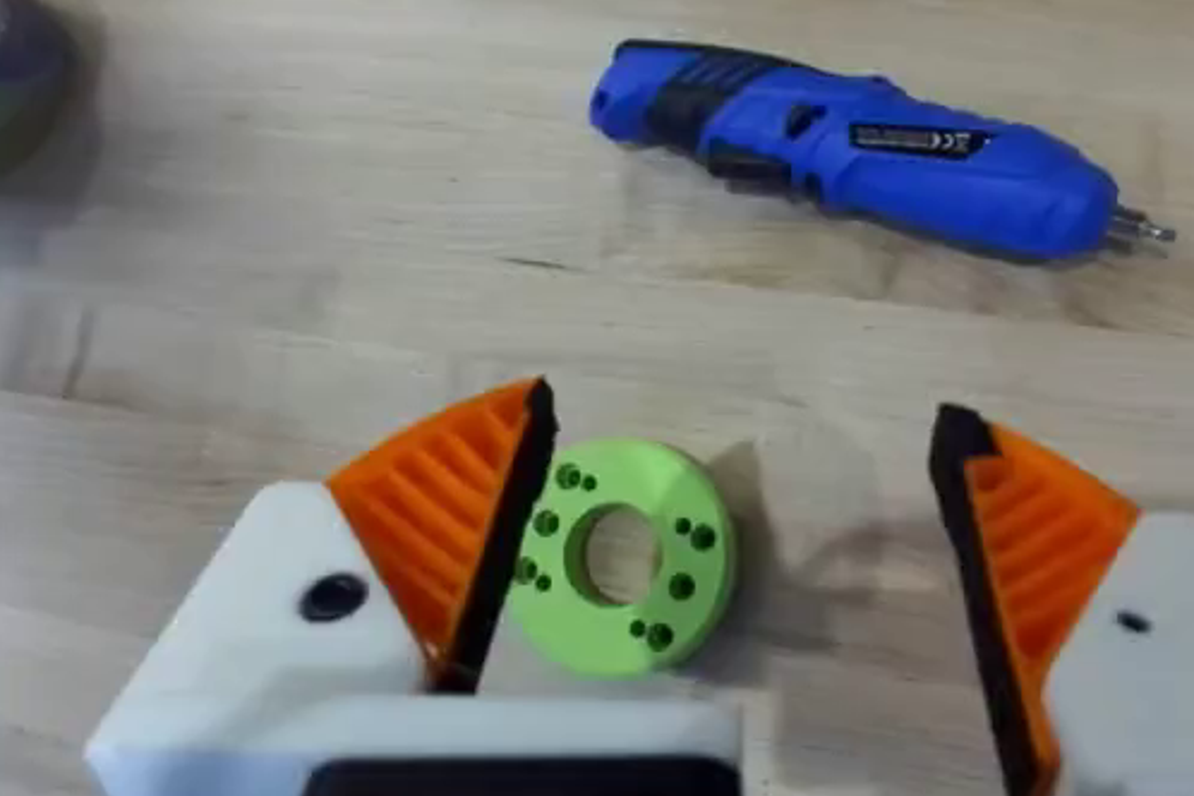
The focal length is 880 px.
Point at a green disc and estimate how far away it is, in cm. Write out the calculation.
Position in the image: (610, 638)
Edges: (596, 676), (661, 447)
Size in pixels = √((661 - 596)² + (676 - 447)²) = 238 px
True size ≈ 8.5 cm
Depth = focal length × true size / size in pixels = 880 × 8.5 / 238 = 31.4 cm
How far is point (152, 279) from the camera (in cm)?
40.7
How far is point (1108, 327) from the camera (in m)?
0.329
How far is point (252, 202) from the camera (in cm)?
40.7
